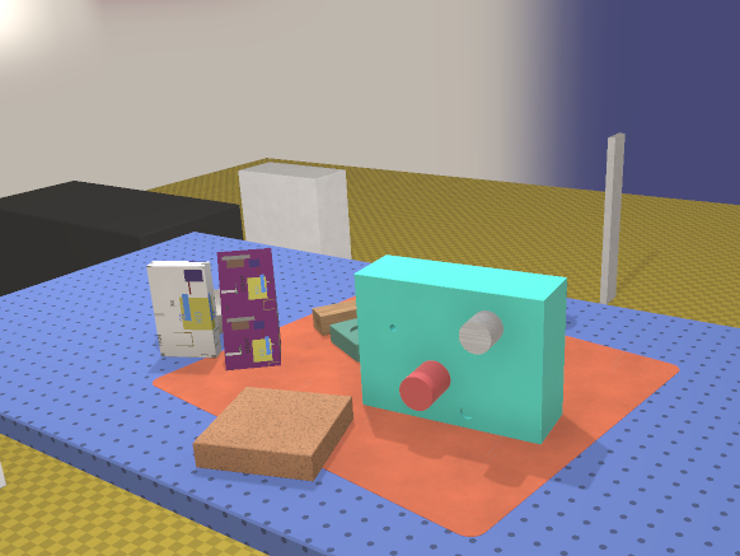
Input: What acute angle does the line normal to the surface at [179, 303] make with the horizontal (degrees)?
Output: 0°.
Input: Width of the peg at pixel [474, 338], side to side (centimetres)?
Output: 3.1 cm.
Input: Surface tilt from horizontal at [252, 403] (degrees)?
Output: 0°.
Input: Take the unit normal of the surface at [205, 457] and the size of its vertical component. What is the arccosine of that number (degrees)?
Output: 90°.
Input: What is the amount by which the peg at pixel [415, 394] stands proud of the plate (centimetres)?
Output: 3.9 cm.
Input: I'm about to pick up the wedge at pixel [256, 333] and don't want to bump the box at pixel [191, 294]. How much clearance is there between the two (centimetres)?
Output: 0.8 cm.
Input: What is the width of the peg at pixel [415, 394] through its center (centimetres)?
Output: 3.5 cm.
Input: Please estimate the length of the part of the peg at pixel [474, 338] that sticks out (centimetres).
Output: 2.8 cm.
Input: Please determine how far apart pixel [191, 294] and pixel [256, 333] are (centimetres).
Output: 8.7 cm.
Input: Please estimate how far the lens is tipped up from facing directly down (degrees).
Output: 71°.
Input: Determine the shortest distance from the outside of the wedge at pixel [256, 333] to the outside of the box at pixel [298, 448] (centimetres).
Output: 10.0 cm.
